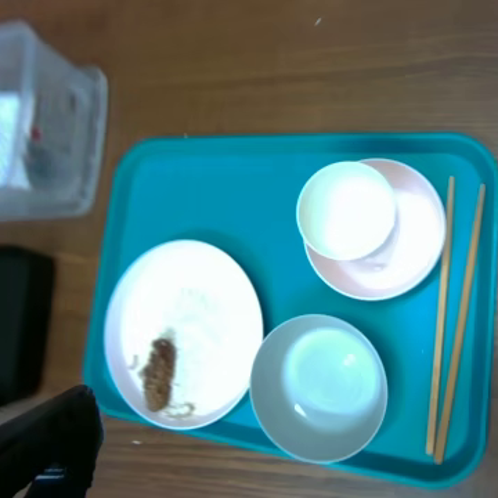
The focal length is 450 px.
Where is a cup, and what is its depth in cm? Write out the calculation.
Pixel: (346, 212)
Edges: (298, 206), (396, 216)
Apparent size = sqrt((396 - 298)^2 + (216 - 206)^2) = 99 px
Real size: about 7.7 cm
Depth = focal length * real size / apparent size = 450 * 7.7 / 99 = 35.0 cm
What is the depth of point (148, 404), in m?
0.455
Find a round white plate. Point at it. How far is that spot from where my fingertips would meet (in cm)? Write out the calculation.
Where the fingertips would meet: pixel (311, 412), depth: about 9.5 cm
Round white plate: pixel (183, 299), depth: about 47.2 cm
Forward = object depth - fingertip depth = 47.2 - 9.5 = 37.7 cm
Right of the fingertips: about -13.6 cm
Down from the fingertips: about 2.0 cm
Distance = sqrt(forward^2 + right^2 + down^2) = sqrt(37.7^2 + (-13.6)^2 + 2.0^2) = 40.1 cm
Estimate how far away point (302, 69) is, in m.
0.480
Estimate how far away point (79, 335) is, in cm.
52.2
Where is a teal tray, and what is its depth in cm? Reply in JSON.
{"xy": [204, 188], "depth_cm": 49.6}
